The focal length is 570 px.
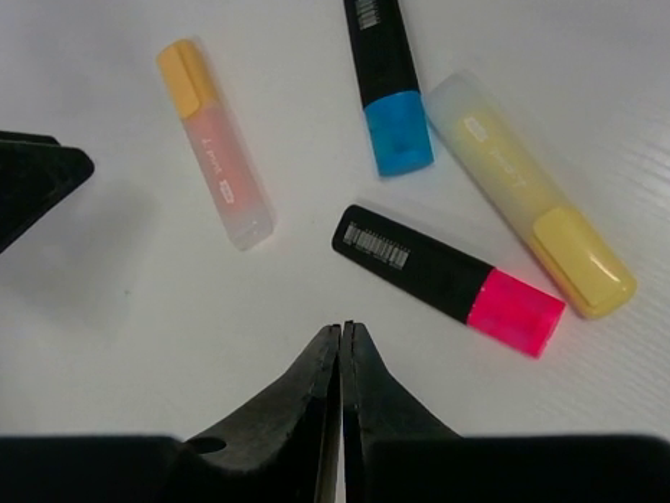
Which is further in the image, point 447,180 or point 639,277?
point 447,180

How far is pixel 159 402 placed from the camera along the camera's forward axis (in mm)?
318

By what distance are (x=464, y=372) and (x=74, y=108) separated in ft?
0.919

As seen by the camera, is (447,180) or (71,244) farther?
(71,244)

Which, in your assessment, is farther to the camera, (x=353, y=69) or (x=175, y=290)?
(x=175, y=290)

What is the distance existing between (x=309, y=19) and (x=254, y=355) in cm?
17.2

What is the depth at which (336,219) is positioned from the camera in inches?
10.88

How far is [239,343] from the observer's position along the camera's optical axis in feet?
0.974

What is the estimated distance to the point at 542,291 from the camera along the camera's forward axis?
233mm

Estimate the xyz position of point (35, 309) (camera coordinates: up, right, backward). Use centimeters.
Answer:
(-3.6, -18.8, -36.4)

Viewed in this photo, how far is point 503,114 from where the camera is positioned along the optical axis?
24.4cm

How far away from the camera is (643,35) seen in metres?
0.222

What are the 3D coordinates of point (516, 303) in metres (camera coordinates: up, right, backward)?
(-0.021, 0.073, -0.224)

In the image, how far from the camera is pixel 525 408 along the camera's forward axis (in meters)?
0.234

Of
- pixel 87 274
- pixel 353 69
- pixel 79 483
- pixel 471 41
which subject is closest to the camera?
pixel 79 483

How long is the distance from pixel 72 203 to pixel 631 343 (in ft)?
1.034

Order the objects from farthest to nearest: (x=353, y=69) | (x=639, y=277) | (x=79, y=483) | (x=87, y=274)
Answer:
1. (x=87, y=274)
2. (x=353, y=69)
3. (x=639, y=277)
4. (x=79, y=483)

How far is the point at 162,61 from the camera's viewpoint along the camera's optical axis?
1.016 feet

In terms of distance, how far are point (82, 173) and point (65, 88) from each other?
137mm

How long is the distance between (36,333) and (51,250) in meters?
0.053

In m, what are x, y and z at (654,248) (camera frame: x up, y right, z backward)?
(0.001, 0.125, -0.216)

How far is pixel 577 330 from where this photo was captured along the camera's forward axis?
0.227 metres

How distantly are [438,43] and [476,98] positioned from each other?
0.119 ft
